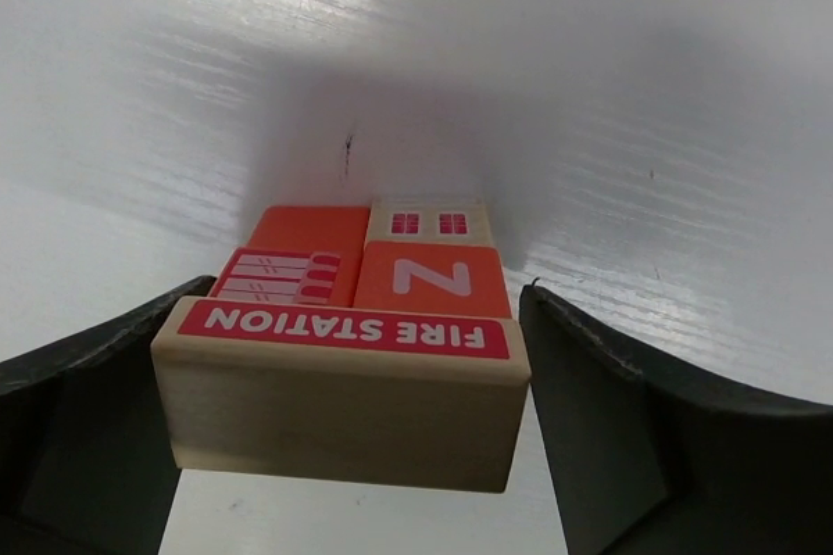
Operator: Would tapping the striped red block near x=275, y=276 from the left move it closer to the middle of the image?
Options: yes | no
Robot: yes
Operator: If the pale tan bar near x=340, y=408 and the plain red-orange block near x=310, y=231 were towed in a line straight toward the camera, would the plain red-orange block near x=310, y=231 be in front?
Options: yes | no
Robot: no
